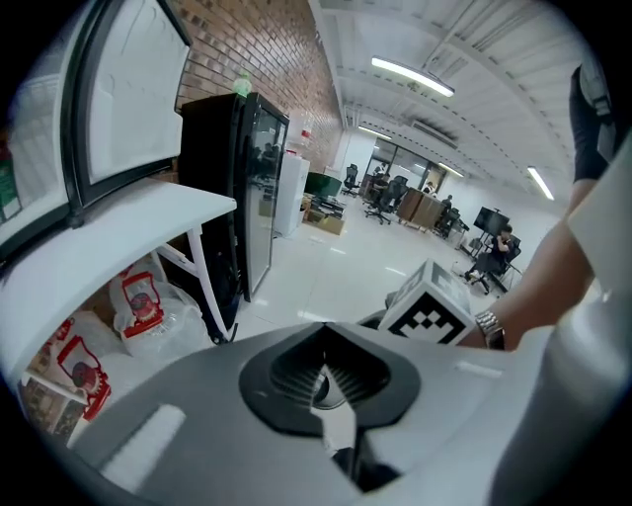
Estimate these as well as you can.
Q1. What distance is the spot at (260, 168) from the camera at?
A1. It's about 56.5 cm away.

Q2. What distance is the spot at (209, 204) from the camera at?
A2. It's about 24.1 cm away.

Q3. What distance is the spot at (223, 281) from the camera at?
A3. It's about 63.4 cm away.

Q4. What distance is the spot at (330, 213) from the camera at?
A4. It's about 199.0 cm away.

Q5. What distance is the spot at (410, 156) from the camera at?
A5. It's about 414.9 cm away.

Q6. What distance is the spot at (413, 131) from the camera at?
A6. It's about 323.1 cm away.

